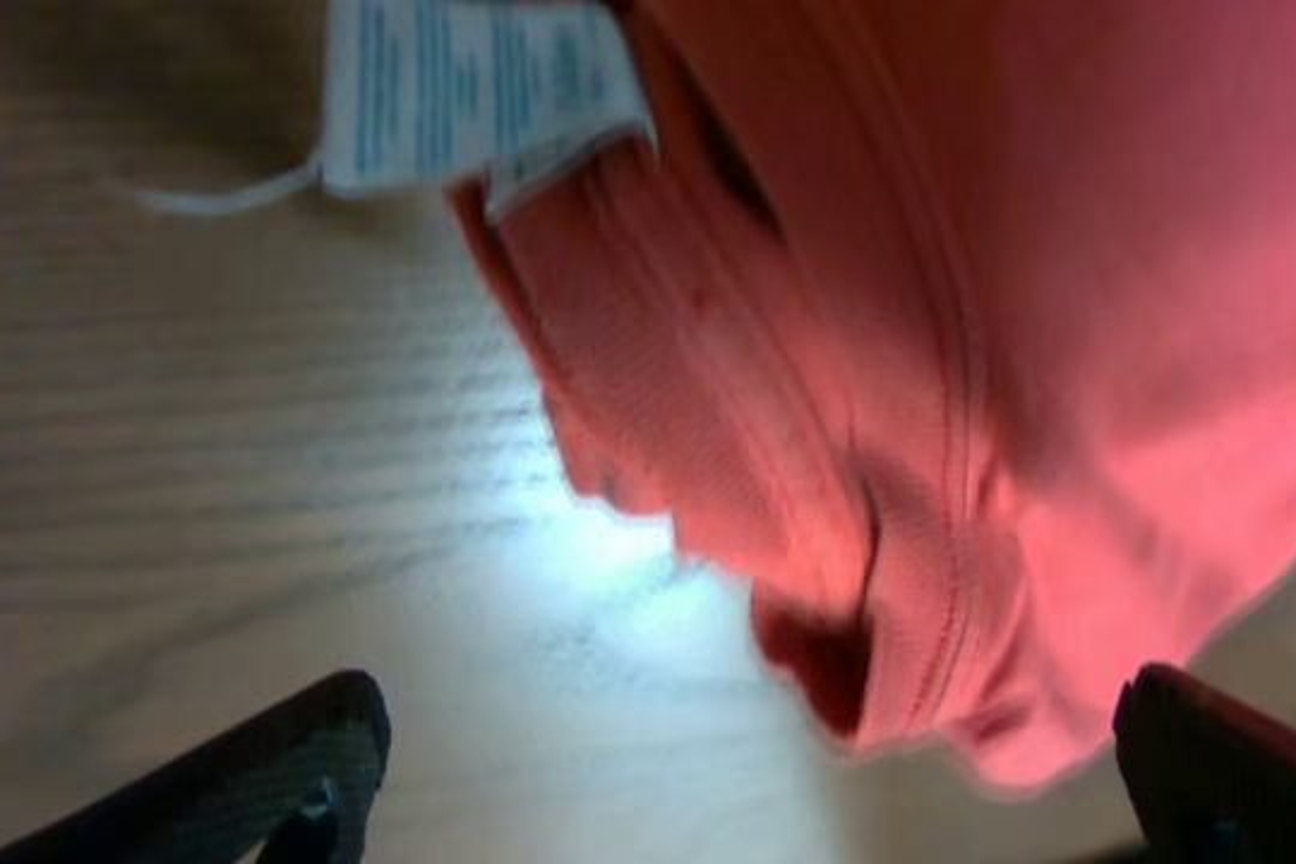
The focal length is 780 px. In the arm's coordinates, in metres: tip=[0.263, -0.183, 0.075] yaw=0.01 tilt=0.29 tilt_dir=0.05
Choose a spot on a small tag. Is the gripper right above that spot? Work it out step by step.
Small tag: pixel (490, 87)
Spot straight below the gripper: (639, 424)
Error right in the image ≈ -0.022 m
Error up in the image ≈ 0.068 m
Image right, in the arm's axes = (cos(yaw), sin(yaw)) = (cos(0.01), sin(0.01)) = (1.000, 0.010)
Image up, in the arm's axes = (-sin(yaw), cos(yaw)) = (-0.010, 1.000)
Move = error right × image right + error up × image up = -0.022 × (1.000, 0.010) + 0.068 × (-0.010, 1.000) = (-0.023, 0.068) m
New position = tip + move = (0.263, -0.183) + (-0.023, 0.068) = (0.240, -0.115) m
Distance to move = √((-0.023)² + 0.068²) = 0.072 m
Lined up (within 0.02 m)? 0.072 ≥ 0.02, so no
